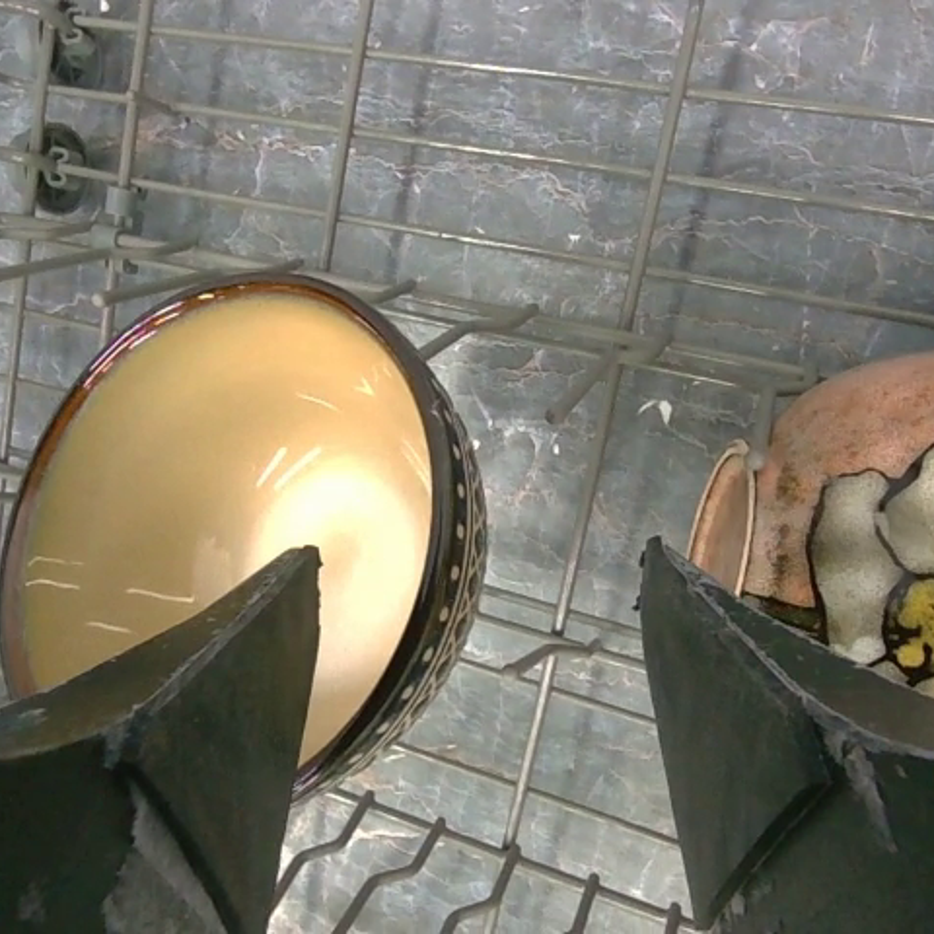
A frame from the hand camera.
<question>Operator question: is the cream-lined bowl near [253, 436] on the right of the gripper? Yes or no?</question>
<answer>No</answer>
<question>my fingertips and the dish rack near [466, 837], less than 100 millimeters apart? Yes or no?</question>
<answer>No</answer>
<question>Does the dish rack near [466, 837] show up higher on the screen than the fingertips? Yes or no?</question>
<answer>No</answer>
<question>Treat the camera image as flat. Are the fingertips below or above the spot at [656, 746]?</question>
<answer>Above</answer>
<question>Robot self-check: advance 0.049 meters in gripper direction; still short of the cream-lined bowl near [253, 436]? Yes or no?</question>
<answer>No</answer>
